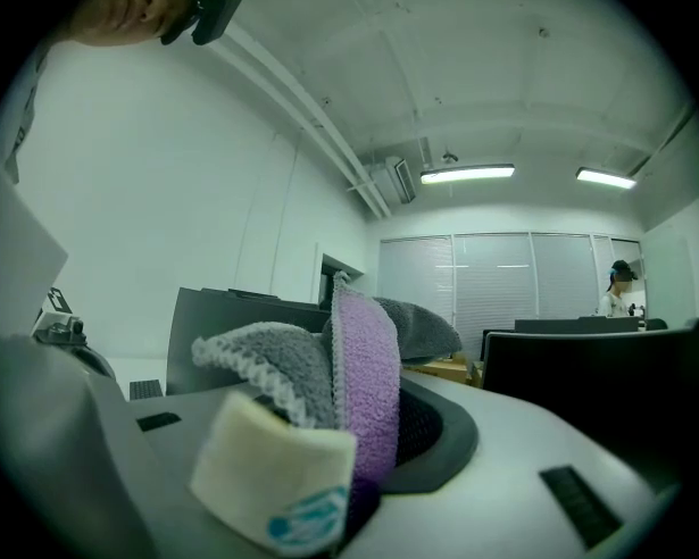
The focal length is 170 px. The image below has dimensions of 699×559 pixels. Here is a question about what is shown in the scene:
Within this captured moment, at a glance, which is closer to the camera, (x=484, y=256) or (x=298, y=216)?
(x=298, y=216)

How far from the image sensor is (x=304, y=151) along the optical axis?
5.744ft

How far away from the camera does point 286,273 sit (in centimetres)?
157.4

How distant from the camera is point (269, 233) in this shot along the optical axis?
55.14 inches

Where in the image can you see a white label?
(276, 477)

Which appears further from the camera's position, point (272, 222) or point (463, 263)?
point (463, 263)

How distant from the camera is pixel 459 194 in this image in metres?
2.471

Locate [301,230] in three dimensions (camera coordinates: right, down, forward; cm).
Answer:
(-50.3, -52.4, 174.7)

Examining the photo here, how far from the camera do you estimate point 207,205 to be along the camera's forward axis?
92.5 centimetres

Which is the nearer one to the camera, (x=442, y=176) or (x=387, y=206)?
(x=442, y=176)

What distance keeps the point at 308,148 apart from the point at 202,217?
1592 millimetres

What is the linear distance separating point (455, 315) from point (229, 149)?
3157 mm

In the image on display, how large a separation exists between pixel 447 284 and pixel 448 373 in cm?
124.4

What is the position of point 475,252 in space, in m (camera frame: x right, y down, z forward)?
(1.877, -0.402, 2.230)

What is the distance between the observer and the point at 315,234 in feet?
6.359

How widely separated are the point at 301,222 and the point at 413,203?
83.78 inches

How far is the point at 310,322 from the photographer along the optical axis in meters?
0.150

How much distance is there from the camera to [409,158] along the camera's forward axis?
2518mm
